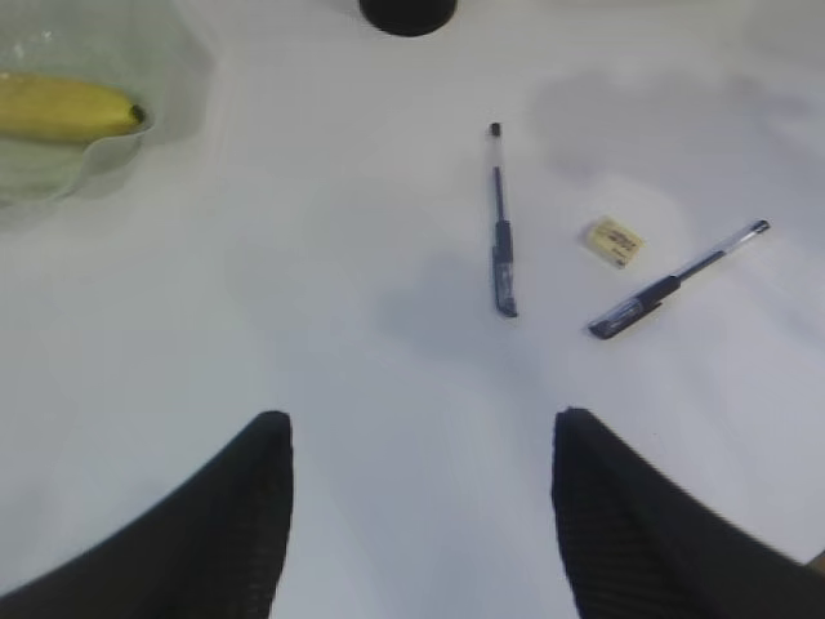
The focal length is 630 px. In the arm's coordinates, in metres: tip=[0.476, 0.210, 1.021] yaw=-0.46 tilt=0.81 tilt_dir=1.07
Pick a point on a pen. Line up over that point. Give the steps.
Pen: at (632, 310)
Going straight down, the gripper lands at: (397, 540)
Gap right in the picture ≈ 0.145 m
Gap up in the picture ≈ 0.137 m
Picture right, in the arm's axes = (cos(yaw), sin(yaw)) = (cos(-0.46), sin(-0.46)) = (0.896, -0.444)
Picture up, in the arm's axes = (-sin(yaw), cos(yaw)) = (0.444, 0.896)
Move = gap right * picture right + gap up * picture up = 0.145 * (0.896, -0.444) + 0.137 * (0.444, 0.896) = (0.191, 0.058) m
New position = tip + move = (0.476, 0.210) + (0.191, 0.058) = (0.667, 0.268) m
Length of the move = sqrt(0.191^2 + 0.058^2) = 0.200 m
Already lined up (within 0.02 m)? 0.200 >= 0.02, so no
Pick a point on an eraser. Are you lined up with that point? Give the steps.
Eraser: at (616, 244)
Going straight down, the gripper lands at: (397, 540)
Gap right in the picture ≈ 0.140 m
Gap up in the picture ≈ 0.182 m
Picture right, in the arm's axes = (cos(yaw), sin(yaw)) = (cos(-0.46), sin(-0.46)) = (0.896, -0.444)
Picture up, in the arm's axes = (-sin(yaw), cos(yaw)) = (0.444, 0.896)
Move = gap right * picture right + gap up * picture up = 0.140 * (0.896, -0.444) + 0.182 * (0.444, 0.896) = (0.206, 0.101) m
New position = tip + move = (0.476, 0.210) + (0.206, 0.101) = (0.682, 0.311) m
Length of the move = sqrt(0.206^2 + 0.101^2) = 0.229 m
Lined up (within 0.02 m)? 0.229 >= 0.02, so no
